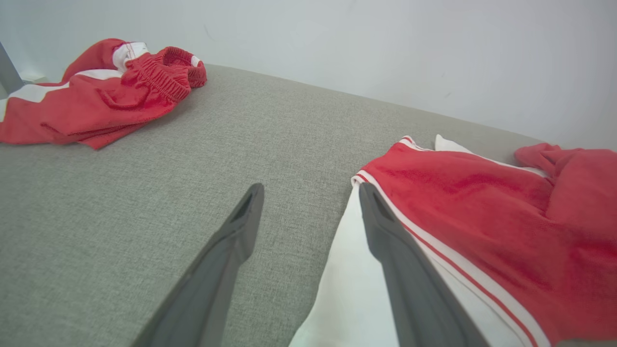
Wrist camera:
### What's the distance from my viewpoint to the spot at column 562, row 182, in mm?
188

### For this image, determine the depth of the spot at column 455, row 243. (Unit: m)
0.168

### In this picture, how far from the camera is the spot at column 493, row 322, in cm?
14.3

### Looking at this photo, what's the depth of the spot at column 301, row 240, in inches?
6.8

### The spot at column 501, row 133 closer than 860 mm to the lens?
Yep

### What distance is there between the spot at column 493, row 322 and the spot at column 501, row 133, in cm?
36.6

